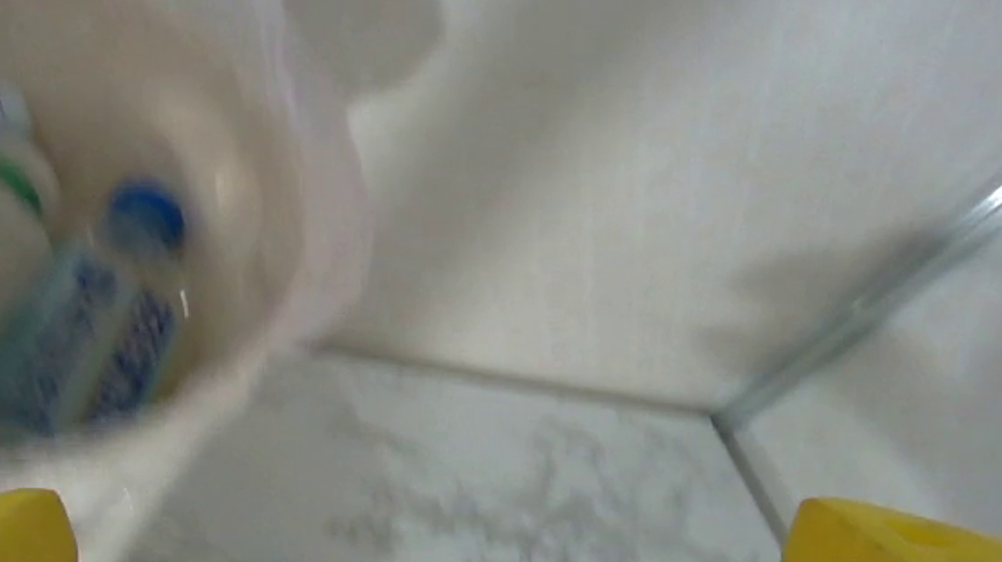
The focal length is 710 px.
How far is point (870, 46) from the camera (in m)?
0.515
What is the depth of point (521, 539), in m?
0.601
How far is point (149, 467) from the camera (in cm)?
16.3
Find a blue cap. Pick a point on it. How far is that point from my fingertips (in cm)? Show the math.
Where the fingertips would meet: at (427, 532), depth ~ 9.5 cm
Blue cap: at (147, 205), depth ~ 30.7 cm
Ahead = object depth - fingertip depth = 30.7 - 9.5 = 21.2 cm
Right of the fingertips ~ -12.0 cm
Down from the fingertips ~ -7.6 cm
Distance = sqrt(ahead**2 + right**2 + down**2) = sqrt(21.2**2 + (-12.0)**2 + (-7.6)**2) = 25.5 cm
